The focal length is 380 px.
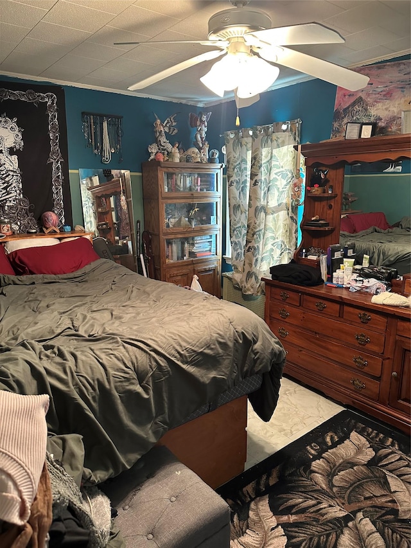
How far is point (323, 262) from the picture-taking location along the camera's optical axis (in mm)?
3002

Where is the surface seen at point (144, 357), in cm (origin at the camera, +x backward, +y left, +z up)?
(-166, 26, -36)

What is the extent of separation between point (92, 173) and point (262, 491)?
3.16 metres

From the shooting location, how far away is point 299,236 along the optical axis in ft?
12.2

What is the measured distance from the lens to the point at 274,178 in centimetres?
371

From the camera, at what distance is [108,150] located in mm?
3889

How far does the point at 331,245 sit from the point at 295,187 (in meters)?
0.74

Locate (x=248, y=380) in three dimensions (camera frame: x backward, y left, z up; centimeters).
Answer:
(-205, -23, -56)

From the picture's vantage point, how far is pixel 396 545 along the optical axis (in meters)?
1.65

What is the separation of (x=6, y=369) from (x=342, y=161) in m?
2.63

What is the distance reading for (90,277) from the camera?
2.99 metres

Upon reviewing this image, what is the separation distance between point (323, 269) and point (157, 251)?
72.4 inches

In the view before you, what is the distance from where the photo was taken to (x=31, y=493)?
2.91ft

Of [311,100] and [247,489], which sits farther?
[311,100]

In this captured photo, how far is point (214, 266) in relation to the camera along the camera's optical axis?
14.8ft

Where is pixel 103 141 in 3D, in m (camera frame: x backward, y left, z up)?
(-3.85, 1.03, 1.33)

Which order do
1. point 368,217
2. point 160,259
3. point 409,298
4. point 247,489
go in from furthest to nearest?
1. point 160,259
2. point 368,217
3. point 409,298
4. point 247,489

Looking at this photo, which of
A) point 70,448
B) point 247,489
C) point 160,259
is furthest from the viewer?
point 160,259

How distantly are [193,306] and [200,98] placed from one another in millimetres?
2841

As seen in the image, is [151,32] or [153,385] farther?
[151,32]

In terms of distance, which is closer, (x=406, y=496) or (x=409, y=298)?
(x=406, y=496)

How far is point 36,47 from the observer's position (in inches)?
102

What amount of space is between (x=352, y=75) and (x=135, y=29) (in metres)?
1.29
